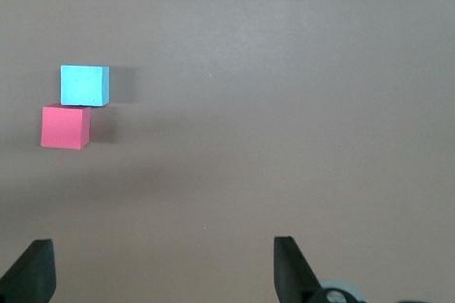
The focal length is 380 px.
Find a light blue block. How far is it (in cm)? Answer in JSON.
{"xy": [85, 85], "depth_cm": 54.7}
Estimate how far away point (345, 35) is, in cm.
60.3
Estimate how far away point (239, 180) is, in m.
0.624
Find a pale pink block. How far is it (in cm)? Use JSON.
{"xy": [66, 124], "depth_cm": 55.1}
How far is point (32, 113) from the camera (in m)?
0.607
